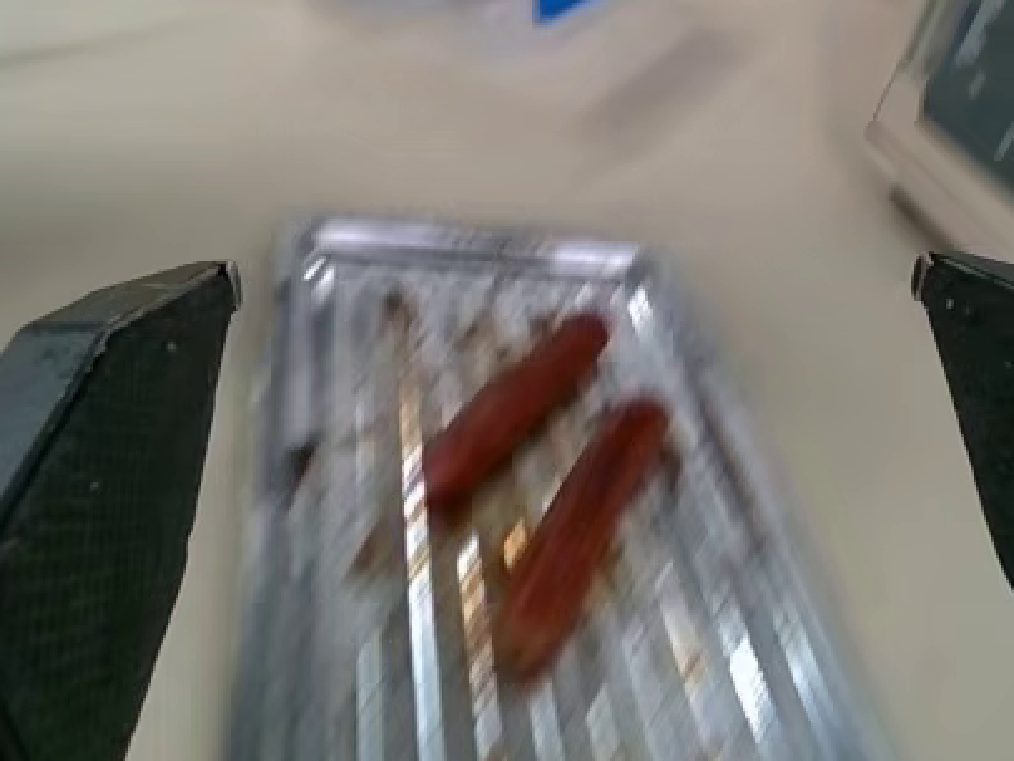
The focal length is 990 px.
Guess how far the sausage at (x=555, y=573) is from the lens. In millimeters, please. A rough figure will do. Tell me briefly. Close to 233 mm.
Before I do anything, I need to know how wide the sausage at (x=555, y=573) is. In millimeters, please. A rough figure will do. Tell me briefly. 18 mm or so.
